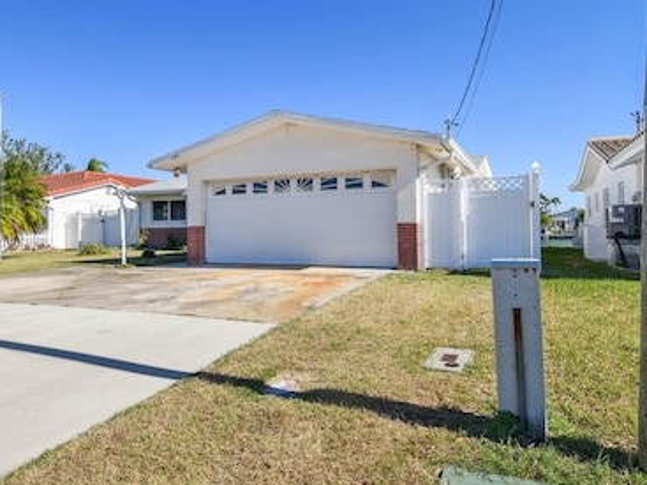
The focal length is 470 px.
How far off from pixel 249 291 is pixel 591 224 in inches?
629

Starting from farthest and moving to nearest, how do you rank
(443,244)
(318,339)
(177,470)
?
(443,244) > (318,339) > (177,470)

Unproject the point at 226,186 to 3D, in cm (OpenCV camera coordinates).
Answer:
(-301, -174, 1419)

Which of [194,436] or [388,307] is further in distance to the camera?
[388,307]

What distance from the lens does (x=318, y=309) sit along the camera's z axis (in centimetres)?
717

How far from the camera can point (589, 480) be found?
8.97 feet

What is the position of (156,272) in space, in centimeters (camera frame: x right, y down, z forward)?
(-458, 80, 1250)

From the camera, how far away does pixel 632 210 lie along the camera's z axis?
12293mm

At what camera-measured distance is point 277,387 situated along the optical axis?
13.3 ft

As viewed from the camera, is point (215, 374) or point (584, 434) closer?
point (584, 434)

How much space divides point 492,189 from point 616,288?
367 centimetres

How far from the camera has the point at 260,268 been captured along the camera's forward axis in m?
12.8

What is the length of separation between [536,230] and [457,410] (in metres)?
8.76

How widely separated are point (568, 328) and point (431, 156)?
750cm

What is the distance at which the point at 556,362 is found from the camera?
4696 mm

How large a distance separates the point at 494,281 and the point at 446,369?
1.47 metres

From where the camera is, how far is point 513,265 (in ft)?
10.7

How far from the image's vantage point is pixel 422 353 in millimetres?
4971

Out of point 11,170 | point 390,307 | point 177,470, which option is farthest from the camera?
point 11,170

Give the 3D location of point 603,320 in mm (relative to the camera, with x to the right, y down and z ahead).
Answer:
(3463, 953, 6324)

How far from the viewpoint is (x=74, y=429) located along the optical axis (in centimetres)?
323

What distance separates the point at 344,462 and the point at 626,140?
2034 cm

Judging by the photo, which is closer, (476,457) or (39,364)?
(476,457)
